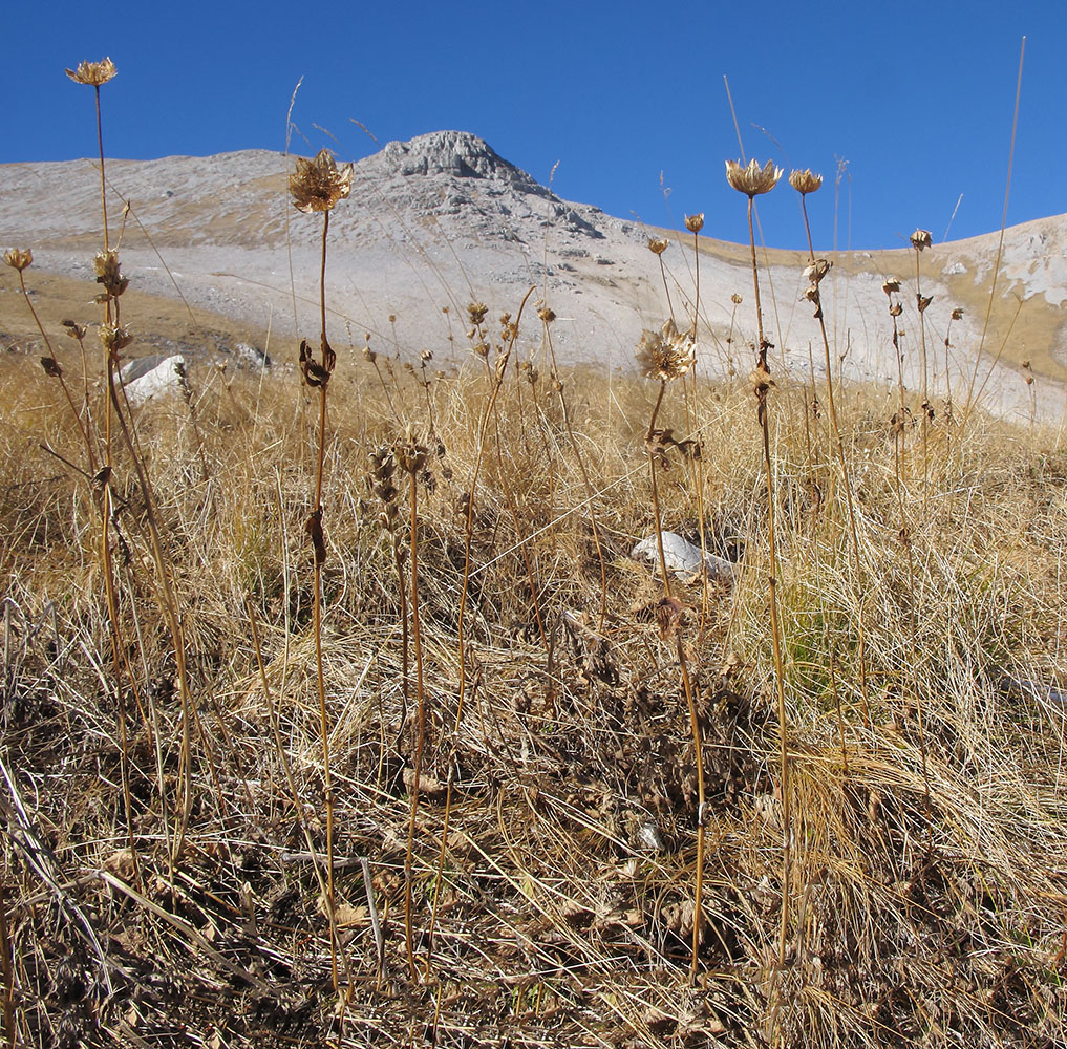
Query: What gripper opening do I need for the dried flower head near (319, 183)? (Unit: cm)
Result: 4.2 centimeters
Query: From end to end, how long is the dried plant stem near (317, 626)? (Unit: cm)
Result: 47.3 centimeters
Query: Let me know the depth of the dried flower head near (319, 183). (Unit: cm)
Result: 51.1 centimeters
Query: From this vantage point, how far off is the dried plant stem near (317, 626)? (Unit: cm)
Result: 50.5 centimeters
